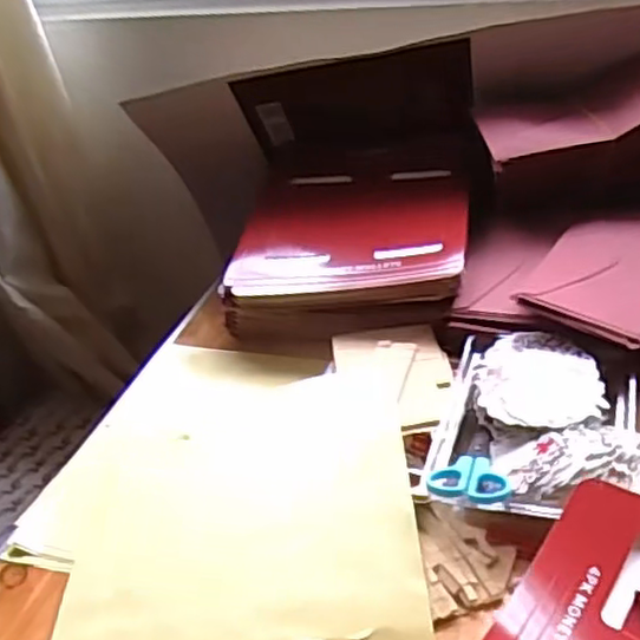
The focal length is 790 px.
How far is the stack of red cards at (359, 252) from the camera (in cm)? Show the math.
Edge pixels: (224, 269), (465, 259)
Actual span ≈ 21.9 cm
Span in the image = √((465 - 224)² + (269 - 259)²) = 241 px
Depth = focal length · actual span / span in the image = 790 · 21.9 / 241 = 71.8 cm
